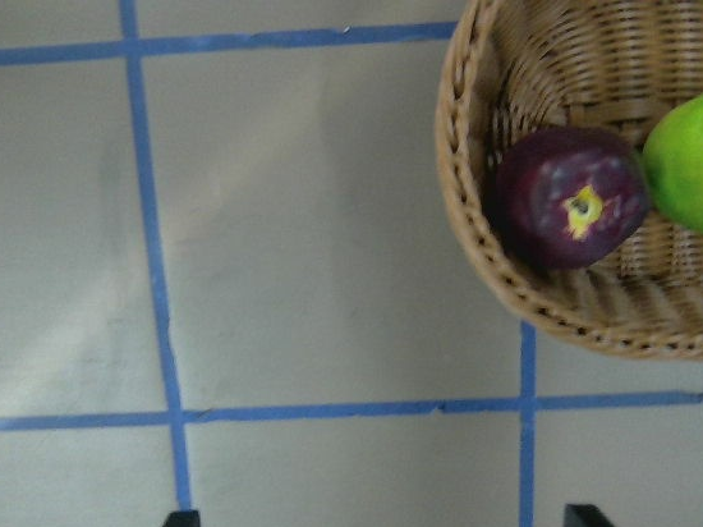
In the camera image, is it false that the fruit at (692,152) isn't on the dark maroon apple's left? Format: JSON
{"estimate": "no"}
Packing a shelf left to right in the order shown in the photo, does the fruit at (692,152) go in after or before the dark maroon apple? Format: JSON
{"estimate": "after"}
